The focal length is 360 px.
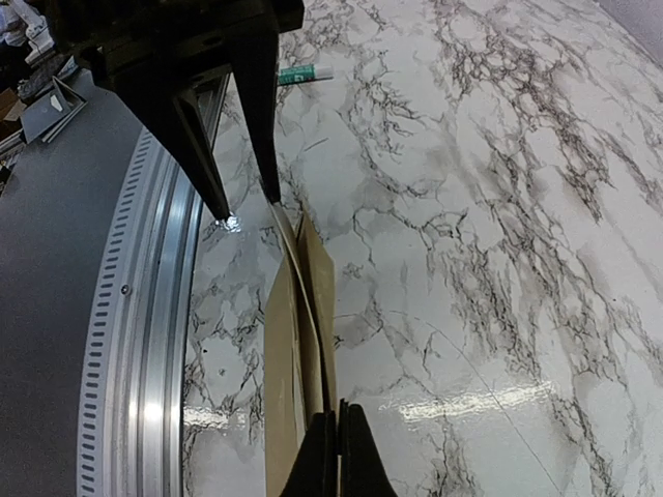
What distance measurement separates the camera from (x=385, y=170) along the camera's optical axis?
332mm

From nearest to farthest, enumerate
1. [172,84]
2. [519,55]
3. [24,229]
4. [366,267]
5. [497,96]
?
1. [172,84]
2. [366,267]
3. [497,96]
4. [519,55]
5. [24,229]

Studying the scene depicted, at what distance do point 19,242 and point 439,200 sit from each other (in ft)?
1.899

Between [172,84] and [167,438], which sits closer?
[172,84]

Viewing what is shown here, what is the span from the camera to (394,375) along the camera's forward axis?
245 mm

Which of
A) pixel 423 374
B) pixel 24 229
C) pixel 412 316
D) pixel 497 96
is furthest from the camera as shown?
pixel 24 229

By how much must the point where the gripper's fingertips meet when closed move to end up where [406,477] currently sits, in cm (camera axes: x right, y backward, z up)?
(5.7, -11.5, -10.9)

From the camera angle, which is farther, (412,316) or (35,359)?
(35,359)

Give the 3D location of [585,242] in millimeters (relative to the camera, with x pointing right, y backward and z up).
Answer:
(234, -259, 3)

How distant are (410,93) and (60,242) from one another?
479mm

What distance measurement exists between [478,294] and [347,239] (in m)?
0.118

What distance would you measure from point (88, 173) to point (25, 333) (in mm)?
243

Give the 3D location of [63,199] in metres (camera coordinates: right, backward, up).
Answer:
(-0.379, -0.425, 0.069)

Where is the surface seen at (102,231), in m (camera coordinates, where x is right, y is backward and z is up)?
(-0.265, -0.374, 0.018)

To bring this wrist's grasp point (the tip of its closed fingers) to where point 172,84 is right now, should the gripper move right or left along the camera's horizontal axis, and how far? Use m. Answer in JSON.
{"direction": "left", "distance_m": 0.065}

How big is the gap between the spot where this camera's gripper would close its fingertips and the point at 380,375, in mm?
164

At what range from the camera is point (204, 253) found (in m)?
0.326

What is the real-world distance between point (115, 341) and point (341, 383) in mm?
223

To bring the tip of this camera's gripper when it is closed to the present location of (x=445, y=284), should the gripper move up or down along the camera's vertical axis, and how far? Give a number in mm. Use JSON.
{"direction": "up", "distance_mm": 22}

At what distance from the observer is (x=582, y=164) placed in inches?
11.64

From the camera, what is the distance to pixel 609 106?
0.325m

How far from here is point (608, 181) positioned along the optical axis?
0.921ft

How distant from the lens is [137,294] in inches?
12.66

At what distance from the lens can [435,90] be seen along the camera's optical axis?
1.234 feet

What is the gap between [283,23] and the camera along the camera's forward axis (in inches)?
6.08

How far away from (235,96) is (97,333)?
33.5cm

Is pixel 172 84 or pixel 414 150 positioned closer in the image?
pixel 172 84
